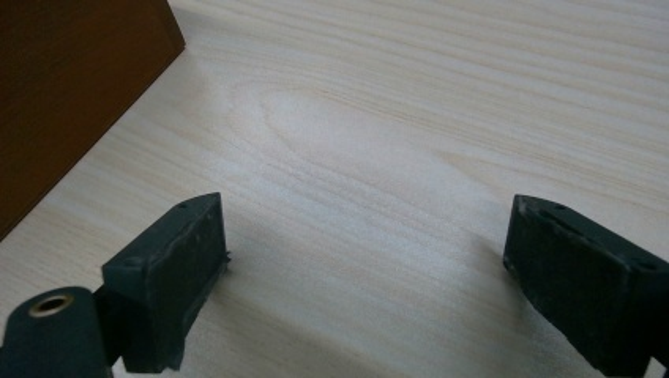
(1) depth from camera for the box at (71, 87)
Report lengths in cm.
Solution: Close to 10.9 cm.
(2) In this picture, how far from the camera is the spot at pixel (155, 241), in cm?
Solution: That's 6.5 cm.
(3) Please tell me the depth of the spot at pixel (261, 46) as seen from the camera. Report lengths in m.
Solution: Looks like 0.148 m.
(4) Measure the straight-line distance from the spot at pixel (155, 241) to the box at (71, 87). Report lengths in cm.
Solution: That's roughly 7.9 cm.
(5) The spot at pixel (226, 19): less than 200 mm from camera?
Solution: Yes.
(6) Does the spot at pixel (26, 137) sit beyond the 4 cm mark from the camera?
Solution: Yes.
